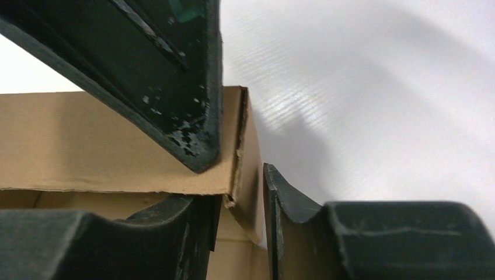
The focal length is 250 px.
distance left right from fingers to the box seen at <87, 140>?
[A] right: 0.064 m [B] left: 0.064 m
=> B
